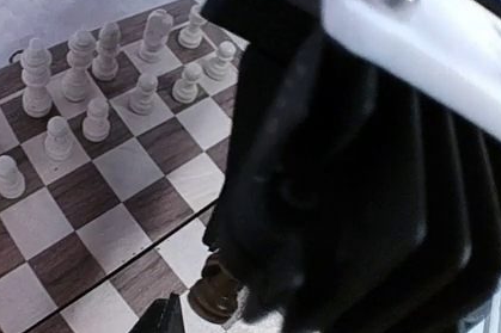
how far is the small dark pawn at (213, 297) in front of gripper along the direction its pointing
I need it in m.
0.021 m along the approach axis.
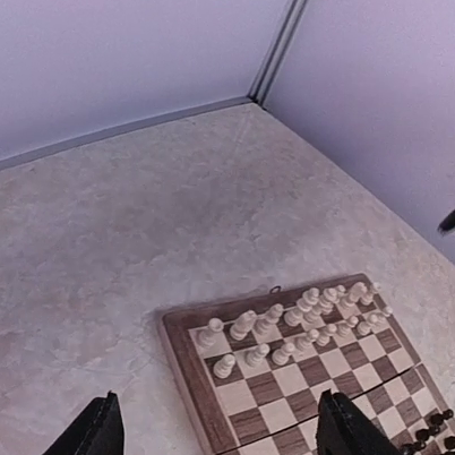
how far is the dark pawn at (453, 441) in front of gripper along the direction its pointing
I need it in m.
0.132 m along the approach axis.
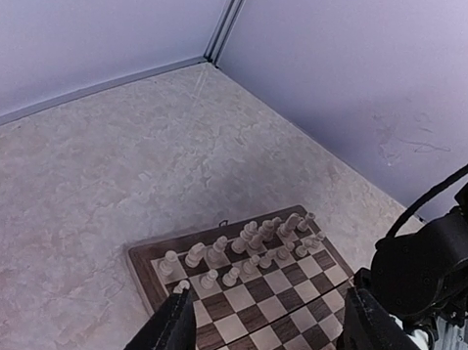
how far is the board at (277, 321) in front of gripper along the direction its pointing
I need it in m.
0.172 m along the approach axis.
